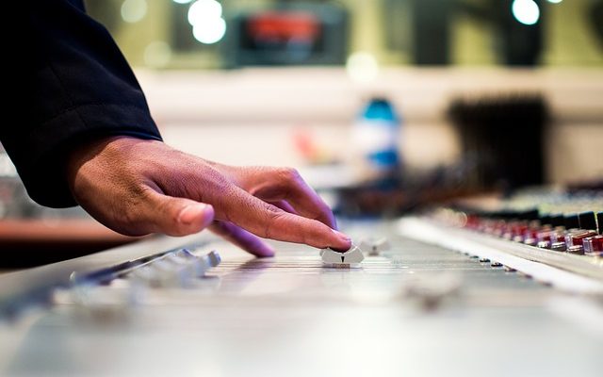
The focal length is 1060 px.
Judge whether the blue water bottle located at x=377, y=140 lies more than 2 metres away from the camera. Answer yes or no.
Yes.
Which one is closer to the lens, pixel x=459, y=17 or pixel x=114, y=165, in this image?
Pixel x=114, y=165.
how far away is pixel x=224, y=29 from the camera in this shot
Approx. 3.13 metres.
